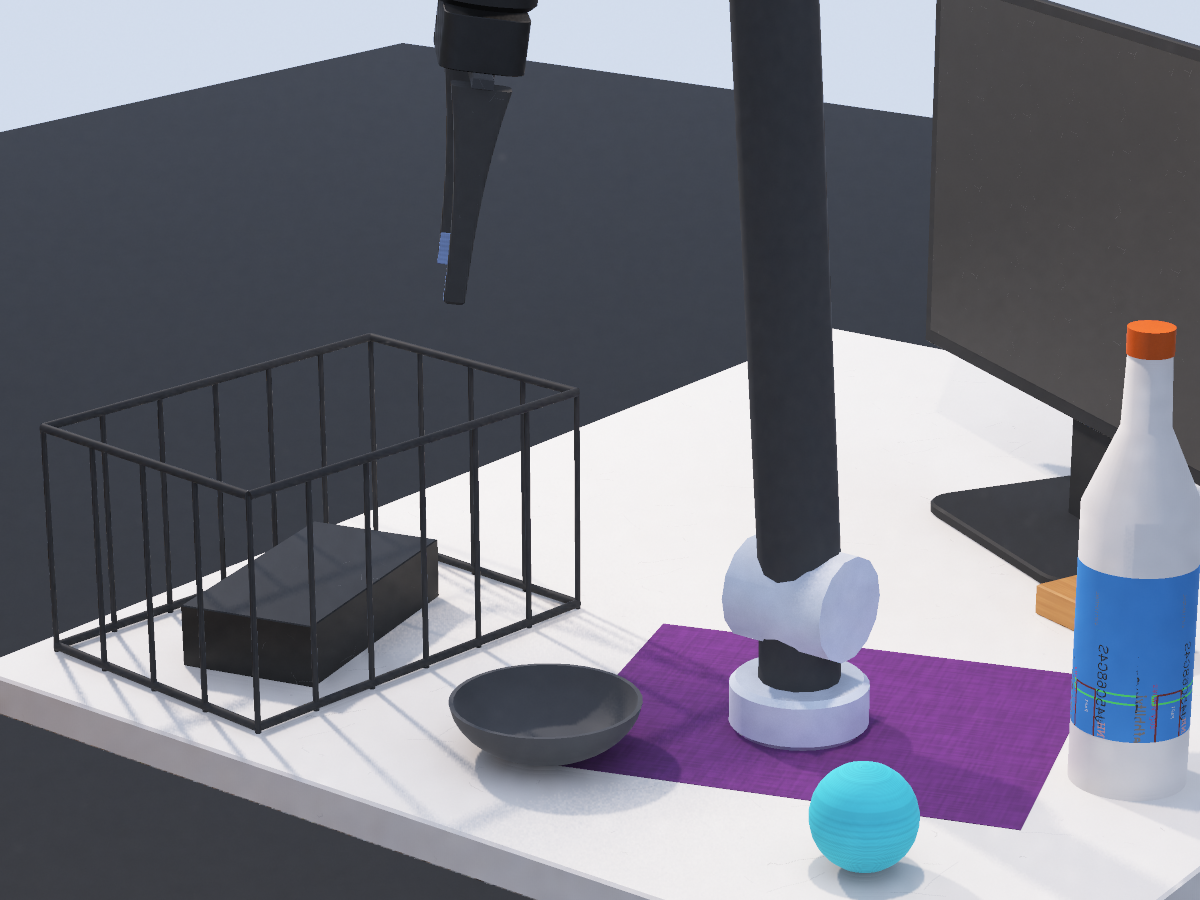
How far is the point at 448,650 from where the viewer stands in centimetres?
212.6

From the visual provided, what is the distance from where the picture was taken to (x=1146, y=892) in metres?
1.776

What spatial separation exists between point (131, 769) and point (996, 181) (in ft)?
5.256

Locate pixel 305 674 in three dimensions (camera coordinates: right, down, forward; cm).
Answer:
(-20.4, 15.6, 207.8)

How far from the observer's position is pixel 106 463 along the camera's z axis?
2.141 metres

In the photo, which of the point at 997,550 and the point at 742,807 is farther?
the point at 997,550

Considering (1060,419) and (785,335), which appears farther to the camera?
(1060,419)

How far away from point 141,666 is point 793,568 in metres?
0.486

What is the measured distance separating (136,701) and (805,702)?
1.517ft

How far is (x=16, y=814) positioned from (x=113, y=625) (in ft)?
4.546

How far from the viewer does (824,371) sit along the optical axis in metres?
1.905

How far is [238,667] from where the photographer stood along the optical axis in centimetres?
210.0

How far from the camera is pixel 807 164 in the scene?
1848 mm

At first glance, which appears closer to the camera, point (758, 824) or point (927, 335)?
point (758, 824)

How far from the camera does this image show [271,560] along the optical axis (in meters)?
2.191

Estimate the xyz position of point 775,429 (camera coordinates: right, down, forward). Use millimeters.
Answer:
(112, -13, 1914)

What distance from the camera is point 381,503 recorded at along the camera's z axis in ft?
14.900
